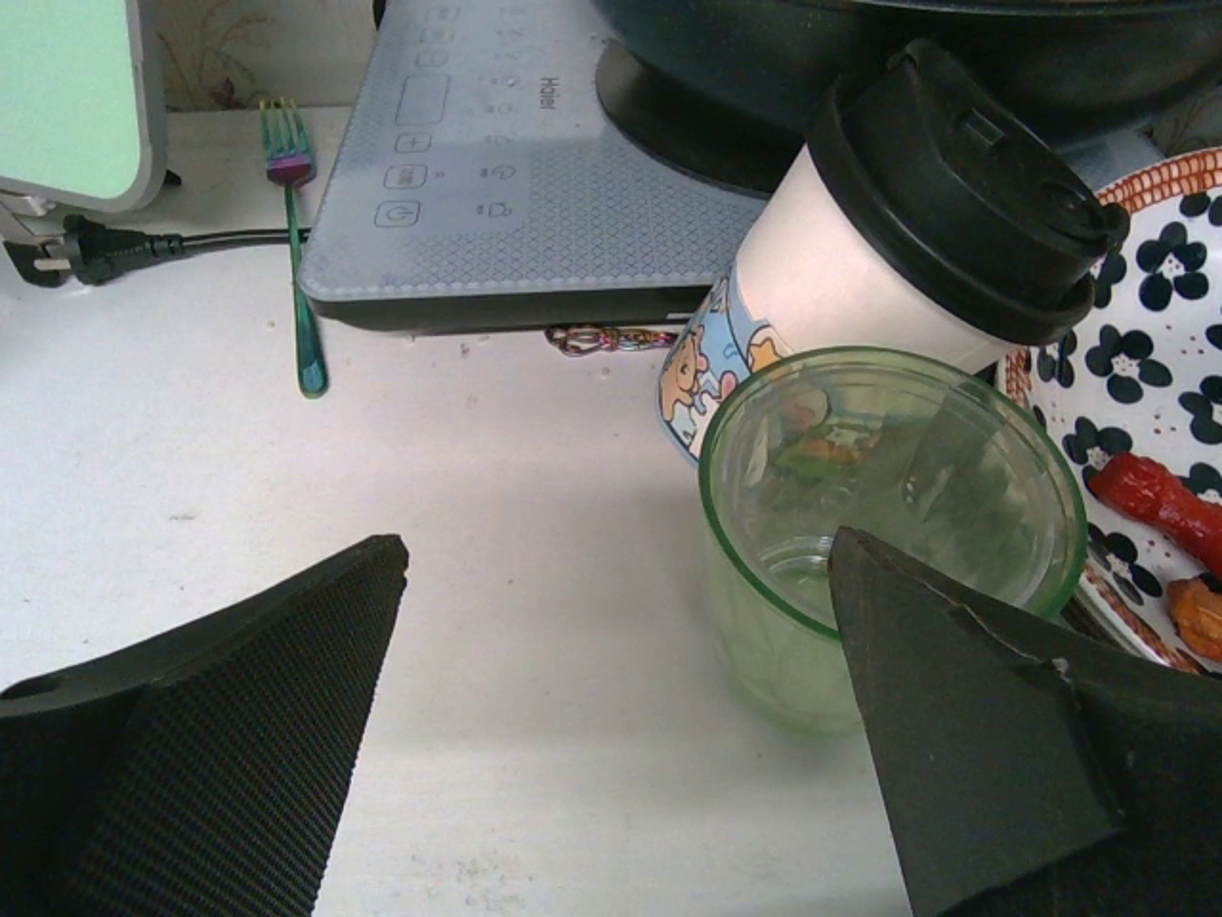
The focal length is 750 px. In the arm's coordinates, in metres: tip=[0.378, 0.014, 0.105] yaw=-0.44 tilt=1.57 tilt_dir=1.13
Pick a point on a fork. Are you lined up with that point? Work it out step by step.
Fork: at (287, 142)
Spot straight below the gripper: (611, 728)
Gap right in the picture ≈ -0.175 m
Gap up in the picture ≈ 0.309 m
Picture right, in the arm's axes = (cos(yaw), sin(yaw)) = (cos(-0.44), sin(-0.44)) = (0.905, -0.426)
Picture up, in the arm's axes = (-sin(yaw), cos(yaw)) = (0.426, 0.905)
Move = gap right · picture right + gap up · picture up = -0.175 · (0.905, -0.426) + 0.309 · (0.426, 0.905) = (-0.027, 0.354) m
Target = tip + move = (0.378, 0.014) + (-0.027, 0.354) = (0.351, 0.368) m
Length of the move = √((-0.027)² + 0.354²) = 0.355 m
Lined up (within 0.02 m)? 0.355 ≥ 0.02, so no
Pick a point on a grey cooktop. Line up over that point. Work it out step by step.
Grey cooktop: at (485, 201)
Spot straight below the gripper: (611, 728)
Gap right in the picture ≈ -0.048 m
Gap up in the picture ≈ 0.191 m
Picture right, in the arm's axes = (cos(yaw), sin(yaw)) = (cos(-0.44), sin(-0.44)) = (0.905, -0.426)
Picture up, in the arm's axes = (-sin(yaw), cos(yaw)) = (0.426, 0.905)
Move = gap right · picture right + gap up · picture up = -0.048 · (0.905, -0.426) + 0.191 · (0.426, 0.905) = (0.038, 0.193) m
Target = tip + move = (0.378, 0.014) + (0.038, 0.193) = (0.416, 0.207) m
Length of the move = √(0.038² + 0.193²) = 0.197 m
Lined up before the move (within 0.02 m)? 0.197 ≥ 0.02, so no
